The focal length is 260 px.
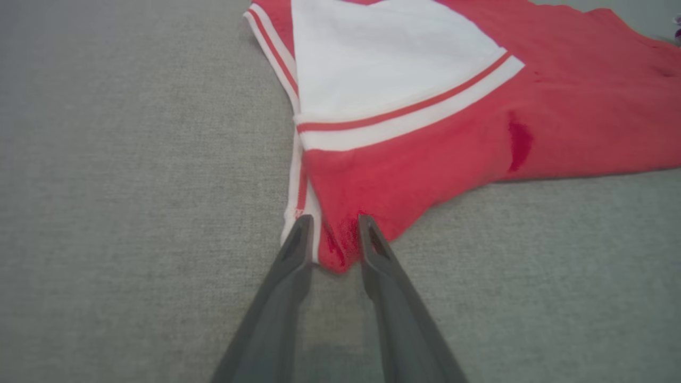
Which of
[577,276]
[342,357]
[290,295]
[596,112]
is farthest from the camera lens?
[596,112]

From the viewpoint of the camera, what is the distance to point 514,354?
100 millimetres

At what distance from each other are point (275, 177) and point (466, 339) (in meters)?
0.103

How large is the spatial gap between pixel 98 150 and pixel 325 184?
0.350ft

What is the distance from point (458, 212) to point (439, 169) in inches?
0.86

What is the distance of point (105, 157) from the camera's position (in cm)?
11.5

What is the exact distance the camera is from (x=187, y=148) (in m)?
0.122

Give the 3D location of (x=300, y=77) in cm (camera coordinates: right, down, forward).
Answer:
(-2.2, -6.7, 14.0)

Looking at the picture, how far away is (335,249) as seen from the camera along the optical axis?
10.3 centimetres

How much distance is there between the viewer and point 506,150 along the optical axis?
0.424 ft

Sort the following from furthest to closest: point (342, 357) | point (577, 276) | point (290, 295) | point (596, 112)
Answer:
point (596, 112), point (577, 276), point (342, 357), point (290, 295)

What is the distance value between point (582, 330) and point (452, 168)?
89 millimetres

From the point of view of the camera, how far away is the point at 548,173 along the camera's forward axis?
134 millimetres

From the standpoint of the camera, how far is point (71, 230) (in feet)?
0.324

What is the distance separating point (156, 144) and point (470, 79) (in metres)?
0.168

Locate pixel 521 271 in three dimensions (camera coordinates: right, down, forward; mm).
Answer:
(80, 31, 113)

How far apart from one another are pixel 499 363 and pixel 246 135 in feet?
0.483

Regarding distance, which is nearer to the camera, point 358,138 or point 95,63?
point 358,138

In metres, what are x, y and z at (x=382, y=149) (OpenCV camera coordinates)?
(0.020, -0.025, 0.123)

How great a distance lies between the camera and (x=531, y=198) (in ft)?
0.428

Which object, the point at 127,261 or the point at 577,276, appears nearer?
the point at 127,261

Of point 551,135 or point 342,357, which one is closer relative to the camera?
point 342,357

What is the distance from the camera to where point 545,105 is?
0.464 ft
